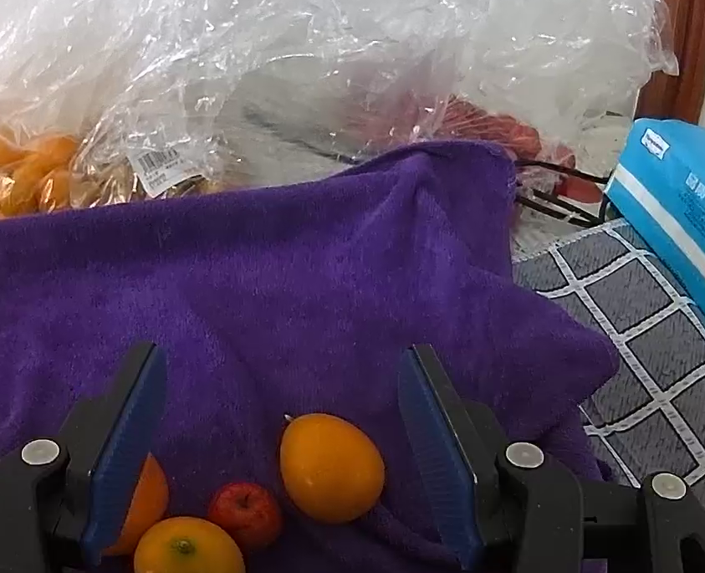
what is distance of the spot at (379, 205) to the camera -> Estimated at 25.5 centimeters.
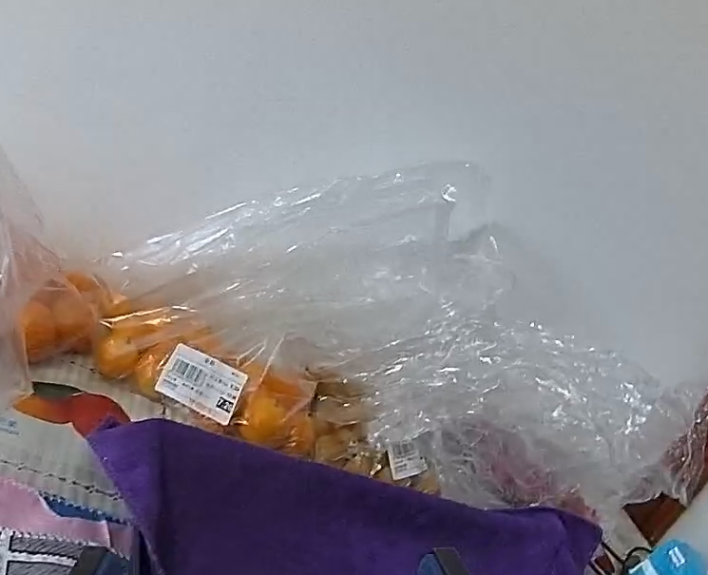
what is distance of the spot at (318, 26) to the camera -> Estimated at 41.3 centimeters.
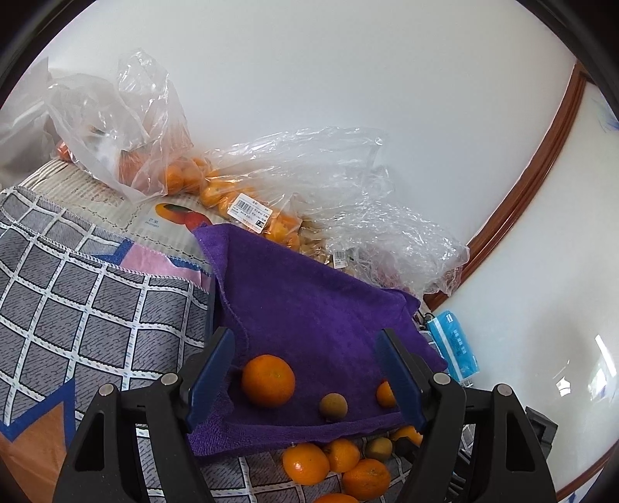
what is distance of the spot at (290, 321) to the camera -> Estimated at 24.8 centimeters.
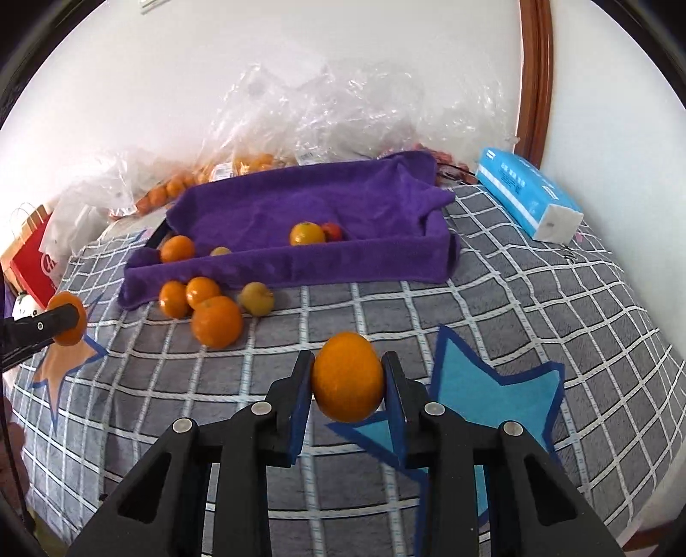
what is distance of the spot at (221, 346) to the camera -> Estimated at 17.6 centimeters.
